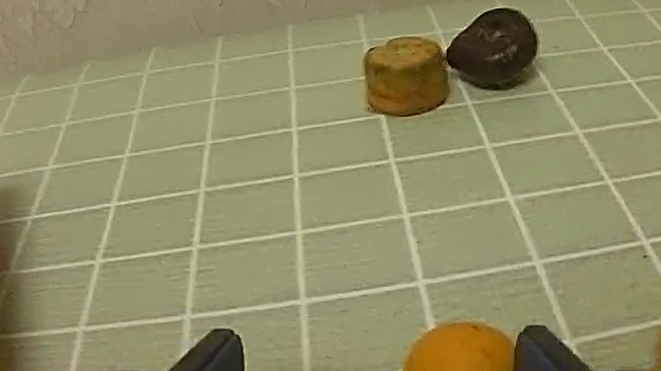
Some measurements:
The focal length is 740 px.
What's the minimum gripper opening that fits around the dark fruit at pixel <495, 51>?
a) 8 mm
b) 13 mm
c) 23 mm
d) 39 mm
d)
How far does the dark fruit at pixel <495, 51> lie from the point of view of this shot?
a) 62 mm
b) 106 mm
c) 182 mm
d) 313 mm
d)
